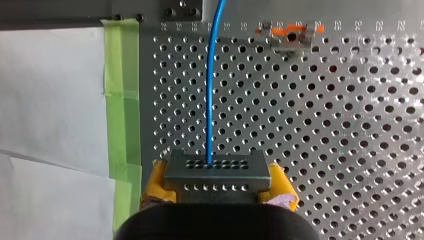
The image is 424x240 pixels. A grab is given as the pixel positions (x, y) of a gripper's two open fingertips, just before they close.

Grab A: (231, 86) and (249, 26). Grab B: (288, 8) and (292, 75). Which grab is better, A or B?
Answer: B

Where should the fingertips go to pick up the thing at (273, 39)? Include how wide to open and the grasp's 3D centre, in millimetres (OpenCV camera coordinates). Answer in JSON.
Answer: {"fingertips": [[288, 66], [294, 14]], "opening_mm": 35, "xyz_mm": [55, -61, 211]}

